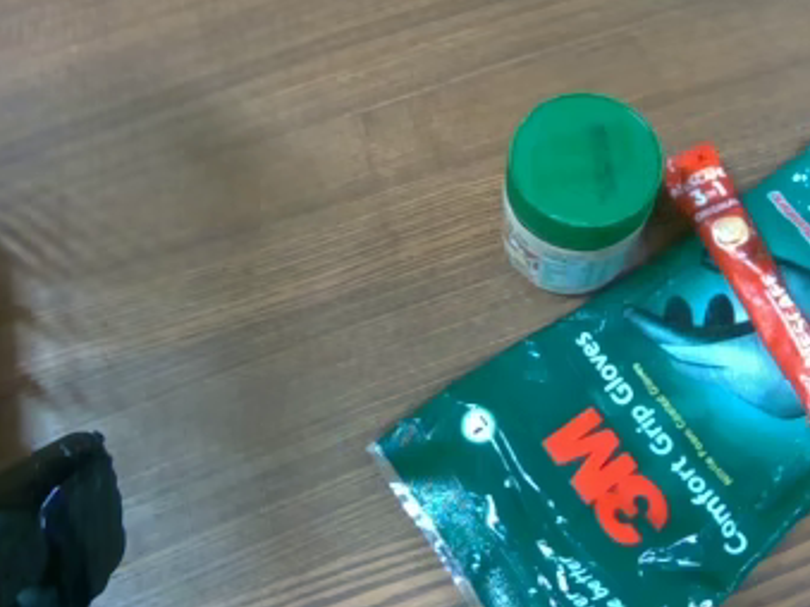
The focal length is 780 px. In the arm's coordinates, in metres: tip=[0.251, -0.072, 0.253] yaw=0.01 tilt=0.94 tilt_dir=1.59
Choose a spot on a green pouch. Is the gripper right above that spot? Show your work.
Green pouch: at (610, 469)
Spot straight below the gripper: (493, 564)
Error right in the picture ≈ 0.049 m
Error up in the picture ≈ 0.038 m
Picture right, in the arm's axes = (cos(yaw), sin(yaw)) = (cos(0.01), sin(0.01)) = (1.000, 0.010)
Picture up, in the arm's axes = (-sin(yaw), cos(yaw)) = (-0.010, 1.000)
Move = error right × picture right + error up × picture up = 0.049 × (1.000, 0.010) + 0.038 × (-0.010, 1.000) = (0.049, 0.038) m
Goal = tip + move = (0.251, -0.072) + (0.049, 0.038) = (0.300, -0.034) m
Length of the move = √(0.049² + 0.038²) = 0.062 m
Lined up (within 0.02 m)? 0.062 ≥ 0.02, so no
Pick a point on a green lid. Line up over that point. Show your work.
Green lid: at (581, 166)
Spot straight below the gripper: (493, 564)
Error right in the picture ≈ 0.035 m
Error up in the picture ≈ 0.150 m
Picture right, in the arm's axes = (cos(yaw), sin(yaw)) = (cos(0.01), sin(0.01)) = (1.000, 0.010)
Picture up, in the arm's axes = (-sin(yaw), cos(yaw)) = (-0.010, 1.000)
Move = error right × picture right + error up × picture up = 0.035 × (1.000, 0.010) + 0.150 × (-0.010, 1.000) = (0.034, 0.150) m
Goal = tip + move = (0.251, -0.072) + (0.034, 0.150) = (0.285, 0.078) m
Length of the move = √(0.034² + 0.150²) = 0.154 m
Already lined up (within 0.02 m)? 0.154 ≥ 0.02, so no
